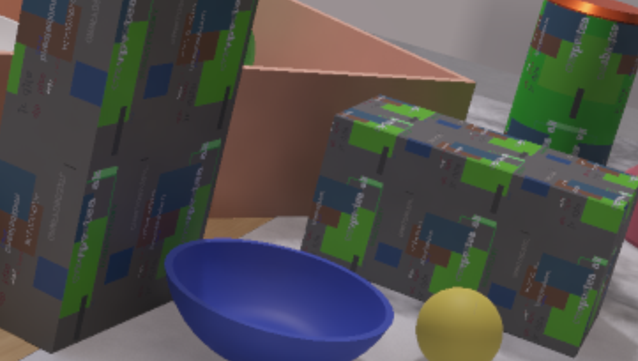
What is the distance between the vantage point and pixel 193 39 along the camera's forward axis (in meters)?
0.46

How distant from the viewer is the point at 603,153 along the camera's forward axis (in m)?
0.66

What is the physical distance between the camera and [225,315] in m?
0.45

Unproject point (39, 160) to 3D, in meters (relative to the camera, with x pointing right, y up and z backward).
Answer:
(-0.095, 0.007, -0.436)

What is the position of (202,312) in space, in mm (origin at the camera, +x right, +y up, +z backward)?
(-41, -46, -455)

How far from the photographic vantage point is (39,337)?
17.64 inches

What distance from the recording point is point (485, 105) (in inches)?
40.11

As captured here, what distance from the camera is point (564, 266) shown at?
1.842 feet

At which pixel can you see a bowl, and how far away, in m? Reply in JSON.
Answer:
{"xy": [274, 303], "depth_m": 0.521}

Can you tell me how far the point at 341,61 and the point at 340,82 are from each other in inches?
5.34

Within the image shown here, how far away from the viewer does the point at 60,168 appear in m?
0.43

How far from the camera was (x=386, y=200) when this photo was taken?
58.3cm

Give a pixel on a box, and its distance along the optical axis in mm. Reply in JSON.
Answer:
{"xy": [470, 218], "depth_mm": 571}
